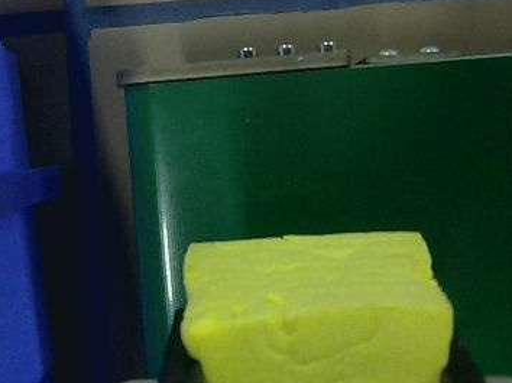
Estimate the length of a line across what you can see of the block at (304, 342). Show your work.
Physical span ≈ 5.1 cm
Edge pixels: (184, 342), (449, 342)
Span in pixels = 449 - 184 = 265 px
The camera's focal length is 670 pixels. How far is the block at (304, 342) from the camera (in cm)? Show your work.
Depth = focal length * physical span / span in pixels = 670 * 5.1 / 265 = 12.9 cm
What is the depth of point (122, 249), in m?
0.291
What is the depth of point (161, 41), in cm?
29.3
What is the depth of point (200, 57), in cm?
29.3
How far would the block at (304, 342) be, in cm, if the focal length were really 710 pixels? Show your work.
Depth = focal length * physical span / span in pixels = 710 * 5.1 / 265 = 13.7 cm
